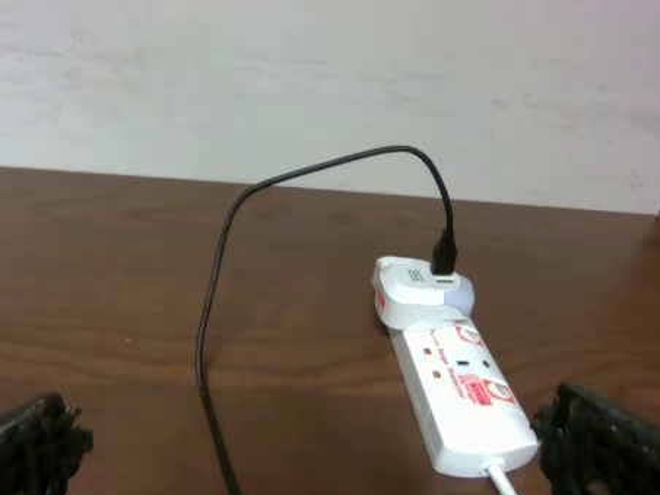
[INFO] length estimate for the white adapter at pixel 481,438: 6 inches.
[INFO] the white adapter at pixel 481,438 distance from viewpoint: 11 inches.
